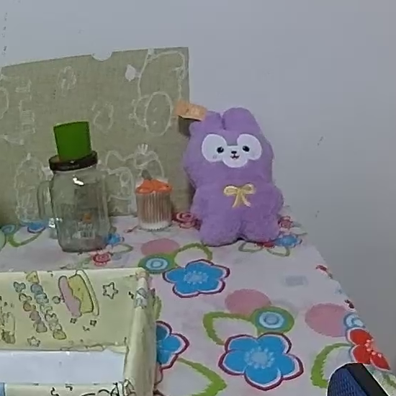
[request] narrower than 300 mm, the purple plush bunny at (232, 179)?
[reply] yes
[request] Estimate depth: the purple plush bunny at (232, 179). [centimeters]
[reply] Roughly 62.6 cm.
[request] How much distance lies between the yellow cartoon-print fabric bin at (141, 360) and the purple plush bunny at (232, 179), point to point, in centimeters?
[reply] I'd say 39.3 cm.
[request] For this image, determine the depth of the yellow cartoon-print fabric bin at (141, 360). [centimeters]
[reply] Maybe 29.6 cm.
